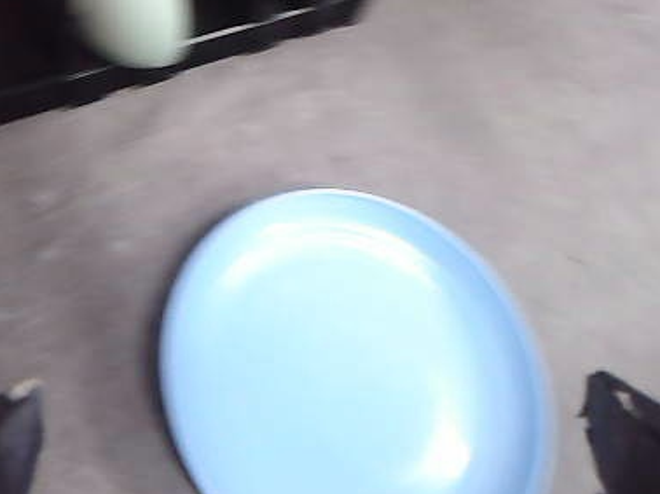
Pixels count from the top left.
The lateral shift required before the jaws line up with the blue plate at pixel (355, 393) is 19 mm right.
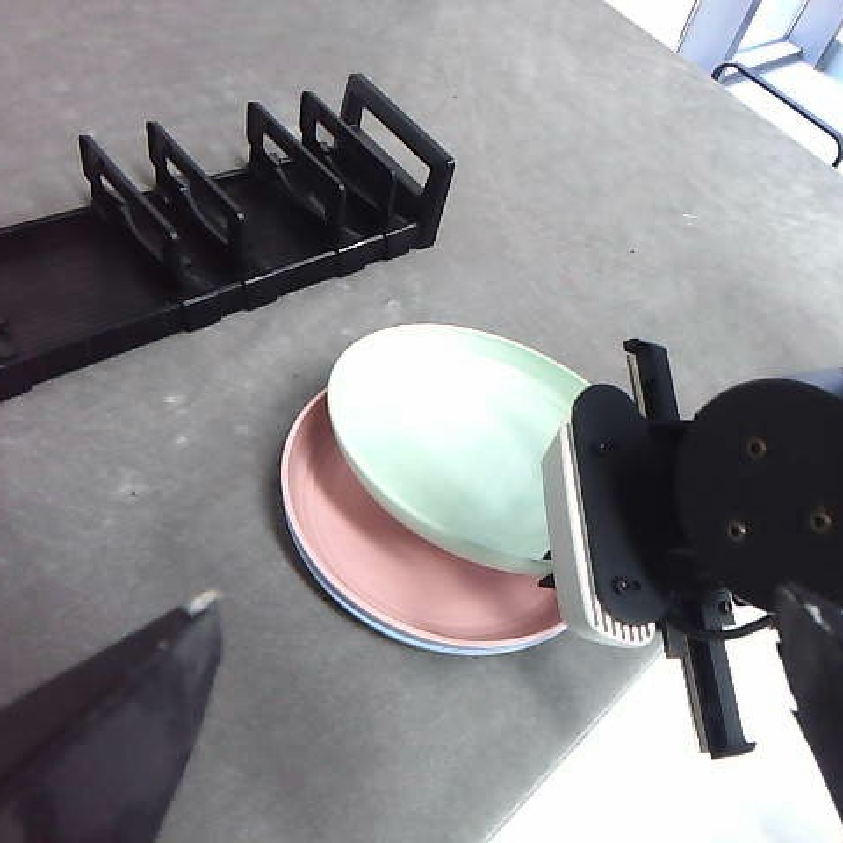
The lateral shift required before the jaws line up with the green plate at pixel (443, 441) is 33 mm left.
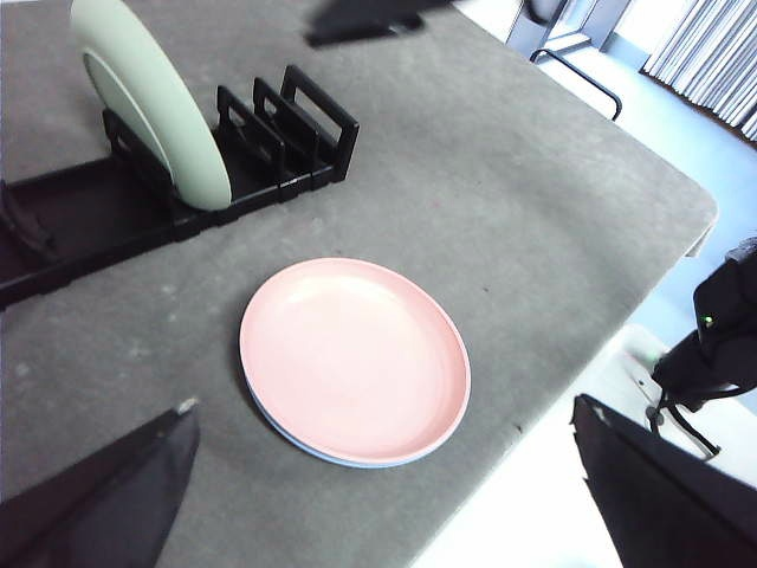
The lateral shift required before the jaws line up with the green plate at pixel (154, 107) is 165 mm left.
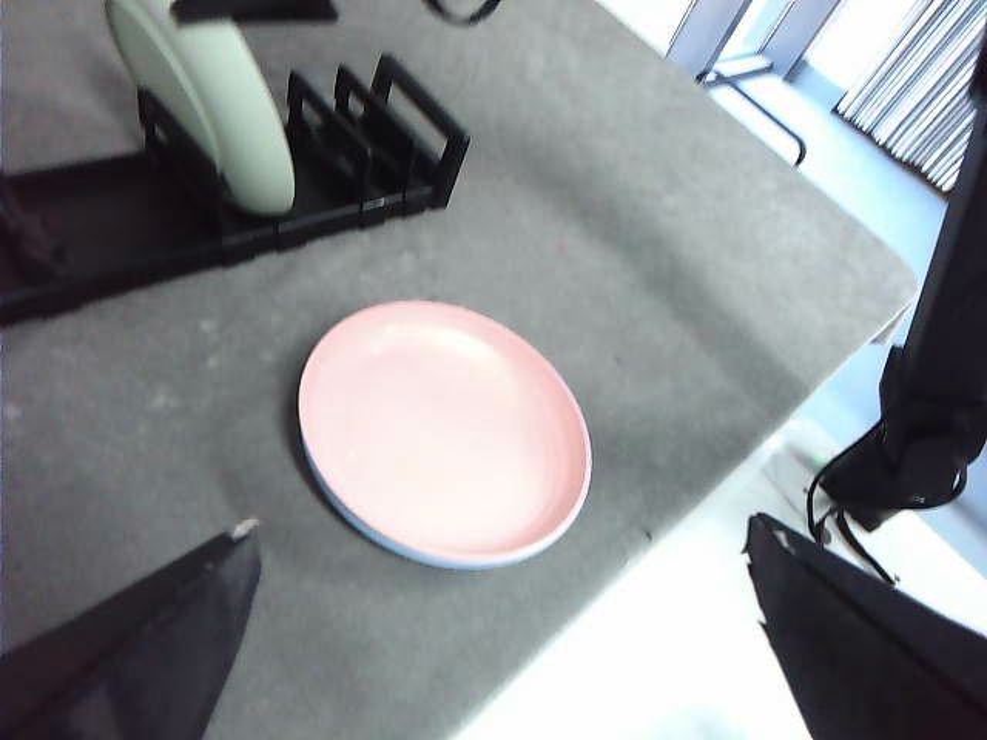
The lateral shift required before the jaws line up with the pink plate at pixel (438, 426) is 48 mm left.
